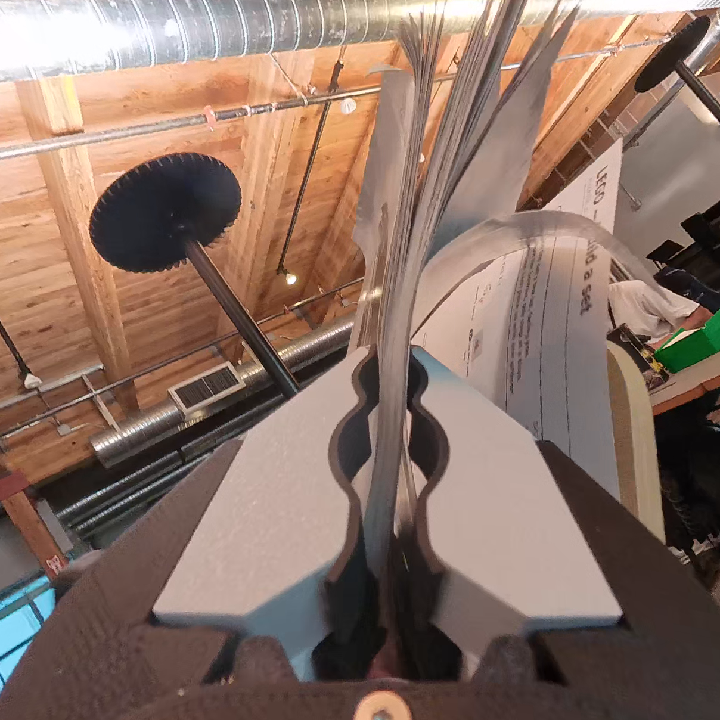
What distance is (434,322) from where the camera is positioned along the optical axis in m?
0.195

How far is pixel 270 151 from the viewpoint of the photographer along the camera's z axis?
328.1 centimetres

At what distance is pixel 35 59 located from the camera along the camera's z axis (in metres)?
1.565

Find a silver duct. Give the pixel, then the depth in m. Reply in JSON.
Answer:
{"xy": [188, 24], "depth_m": 1.765}

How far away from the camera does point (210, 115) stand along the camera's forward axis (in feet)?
8.037

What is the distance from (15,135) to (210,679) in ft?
10.720

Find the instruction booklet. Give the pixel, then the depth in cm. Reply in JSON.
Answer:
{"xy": [430, 191], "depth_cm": 11.4}

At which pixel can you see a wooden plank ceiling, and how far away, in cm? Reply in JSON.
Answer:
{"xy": [3, 253], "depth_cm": 316.7}

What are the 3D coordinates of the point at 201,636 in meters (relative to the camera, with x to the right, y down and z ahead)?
(-0.020, 0.035, 0.060)

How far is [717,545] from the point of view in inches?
69.14

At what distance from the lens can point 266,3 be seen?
1.906m

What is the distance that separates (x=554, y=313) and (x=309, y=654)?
0.122 m

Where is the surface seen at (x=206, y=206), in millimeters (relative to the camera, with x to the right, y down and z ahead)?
(-402, -406, 1351)

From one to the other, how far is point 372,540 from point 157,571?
0.059 m

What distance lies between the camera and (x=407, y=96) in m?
0.121

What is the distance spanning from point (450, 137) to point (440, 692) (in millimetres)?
110

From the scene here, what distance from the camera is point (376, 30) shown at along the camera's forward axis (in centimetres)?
227.9
